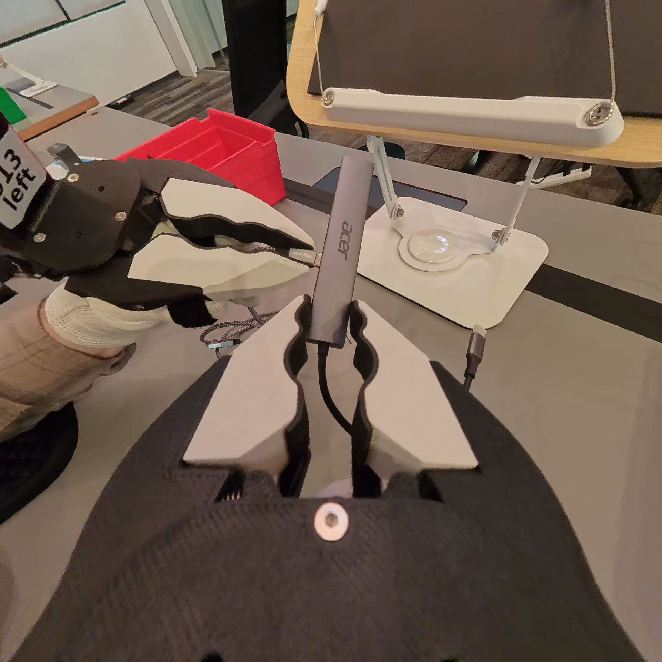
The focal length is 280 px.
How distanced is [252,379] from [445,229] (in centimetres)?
37.5

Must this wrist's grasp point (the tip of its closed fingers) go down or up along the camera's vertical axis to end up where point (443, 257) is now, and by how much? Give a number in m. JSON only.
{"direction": "up", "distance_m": 0.076}

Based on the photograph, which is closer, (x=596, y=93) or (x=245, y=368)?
(x=245, y=368)

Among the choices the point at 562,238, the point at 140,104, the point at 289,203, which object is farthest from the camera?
the point at 140,104

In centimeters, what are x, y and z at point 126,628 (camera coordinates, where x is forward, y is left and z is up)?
(3.8, 2.8, -4.1)

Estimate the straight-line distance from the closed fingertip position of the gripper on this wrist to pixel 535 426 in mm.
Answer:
215

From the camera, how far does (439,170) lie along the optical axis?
1.515 feet

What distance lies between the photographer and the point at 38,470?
276 mm

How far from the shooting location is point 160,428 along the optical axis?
7.0 cm

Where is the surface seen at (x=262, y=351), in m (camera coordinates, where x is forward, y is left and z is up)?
(0.096, 0.024, -0.007)

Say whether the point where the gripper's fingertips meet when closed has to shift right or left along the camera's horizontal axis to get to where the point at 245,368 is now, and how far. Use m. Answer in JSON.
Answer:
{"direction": "left", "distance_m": 0.028}

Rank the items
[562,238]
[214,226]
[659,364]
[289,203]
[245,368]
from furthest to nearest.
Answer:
[289,203] → [562,238] → [659,364] → [214,226] → [245,368]

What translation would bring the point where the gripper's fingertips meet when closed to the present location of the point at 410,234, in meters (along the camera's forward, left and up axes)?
(0.226, -0.108, 0.117)

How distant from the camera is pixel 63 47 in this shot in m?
3.184

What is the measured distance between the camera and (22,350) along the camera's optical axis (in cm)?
21.0

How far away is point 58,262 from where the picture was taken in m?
0.143

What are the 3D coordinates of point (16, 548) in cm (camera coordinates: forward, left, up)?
(25.4, 28.8, -19.9)

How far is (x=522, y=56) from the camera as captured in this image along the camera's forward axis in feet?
0.595

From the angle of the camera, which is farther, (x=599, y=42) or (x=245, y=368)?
(x=599, y=42)

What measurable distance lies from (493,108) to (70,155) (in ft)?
4.061

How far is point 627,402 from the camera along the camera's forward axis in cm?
23.3

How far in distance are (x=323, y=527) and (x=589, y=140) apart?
0.247 m

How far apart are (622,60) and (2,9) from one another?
5.416 meters

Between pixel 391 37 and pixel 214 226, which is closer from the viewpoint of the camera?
pixel 214 226

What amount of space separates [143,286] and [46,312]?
130 mm

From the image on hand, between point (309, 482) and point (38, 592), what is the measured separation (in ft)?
0.792

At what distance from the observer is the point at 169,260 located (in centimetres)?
14.6
